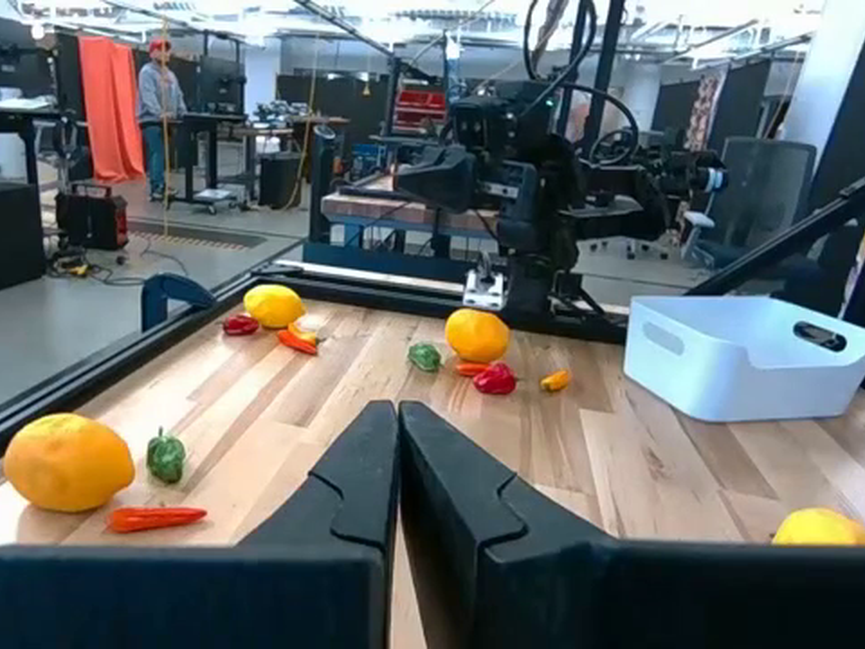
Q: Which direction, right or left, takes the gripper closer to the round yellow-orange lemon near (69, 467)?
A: left
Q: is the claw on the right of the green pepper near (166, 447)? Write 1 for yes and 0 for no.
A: 1
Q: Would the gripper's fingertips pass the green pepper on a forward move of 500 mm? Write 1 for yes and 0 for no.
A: 1
